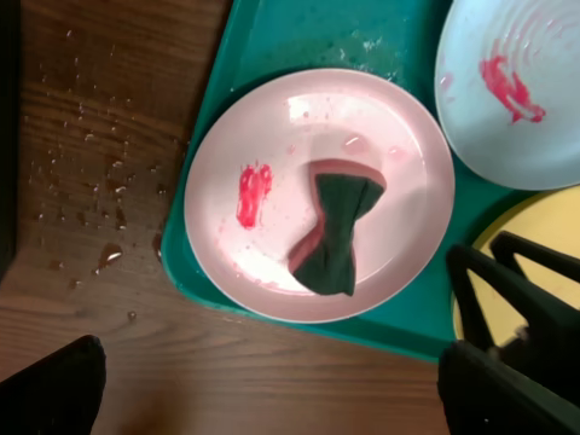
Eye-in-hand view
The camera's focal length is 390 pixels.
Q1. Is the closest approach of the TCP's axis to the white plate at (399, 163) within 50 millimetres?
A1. no

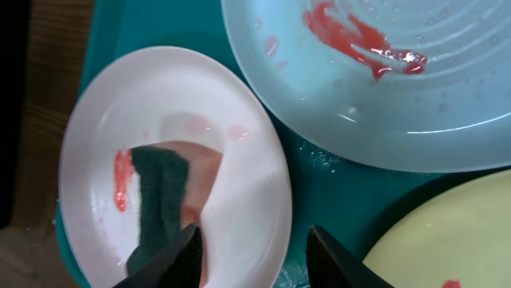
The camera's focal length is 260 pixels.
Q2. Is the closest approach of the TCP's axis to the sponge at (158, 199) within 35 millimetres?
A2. no

